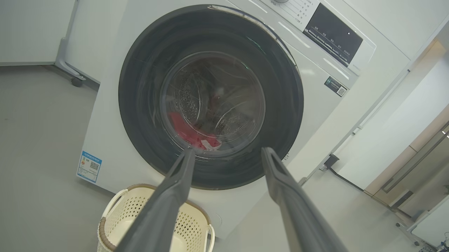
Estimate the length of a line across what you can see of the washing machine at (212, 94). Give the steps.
Actual size: about 57.0 cm
Endpoints: (112, 52), (311, 136)
Size in pixels = sqrt((311 - 112)^2 + (136 - 52)^2) = 216 px
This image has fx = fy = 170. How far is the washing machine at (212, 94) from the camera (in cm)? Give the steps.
Depth = focal length * actual size / size in pixels = 170 * 57.0 / 216 = 44.9 cm
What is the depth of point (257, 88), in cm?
44.6
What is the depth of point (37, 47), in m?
0.793
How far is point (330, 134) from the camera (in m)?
1.094
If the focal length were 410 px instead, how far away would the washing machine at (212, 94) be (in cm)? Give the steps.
Depth = focal length * actual size / size in pixels = 410 * 57.0 / 216 = 108.2 cm
